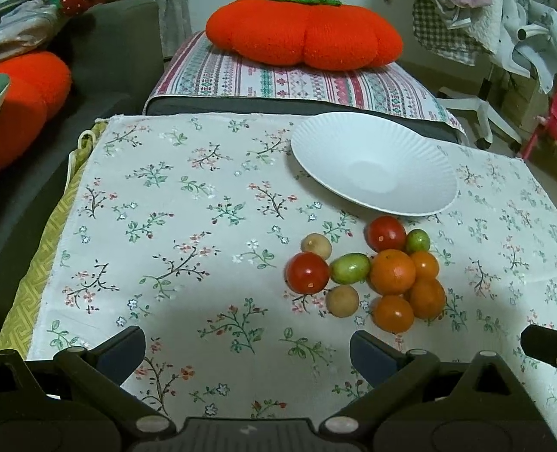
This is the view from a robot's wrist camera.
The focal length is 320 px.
Input: Is pixel (454, 87) set back farther from the camera than pixel (387, 326)?
Output: yep
Input: Need the farther of pixel (154, 38) and pixel (149, 320) from the camera.
Output: pixel (154, 38)
Input: distance from camera to pixel (299, 77)? A rough figure will do.
Output: 49 centimetres
Input: Is it pixel (441, 119) or pixel (351, 174) that's farther from the camera?
Output: pixel (441, 119)
